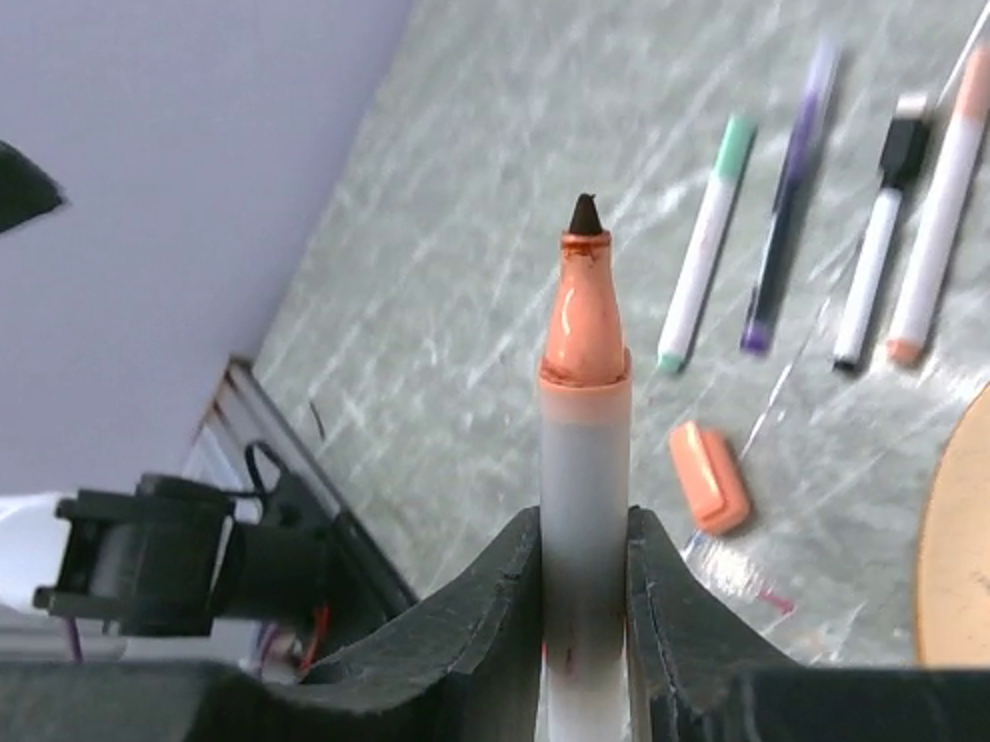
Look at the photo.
Question: Estimate depth: the dark purple pen near (x=809, y=127). Measure in centimetres. A rough figure will do.
Answer: Roughly 34 centimetres.

Question: How long would the orange pen cap be if I held it up to a ruler in centimetres? A rough figure will do.
Answer: Roughly 5 centimetres.

Question: How wide should I open the fingers to get around the orange pen cap in centimetres? A rough figure will do.
Answer: Roughly 2 centimetres.

